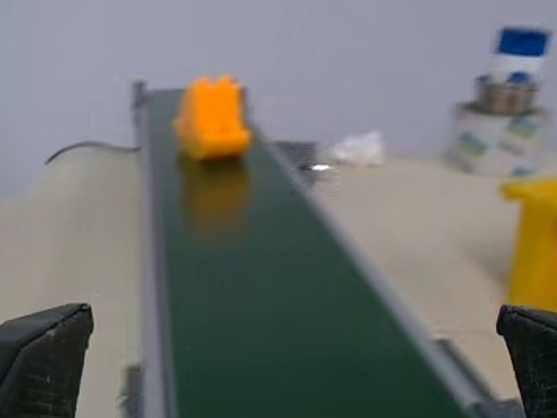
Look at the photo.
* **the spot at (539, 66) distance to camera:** 25 in
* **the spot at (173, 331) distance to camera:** 7 in
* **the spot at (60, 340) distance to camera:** 3 in
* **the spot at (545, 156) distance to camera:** 28 in
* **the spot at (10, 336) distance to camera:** 3 in
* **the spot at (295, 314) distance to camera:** 8 in
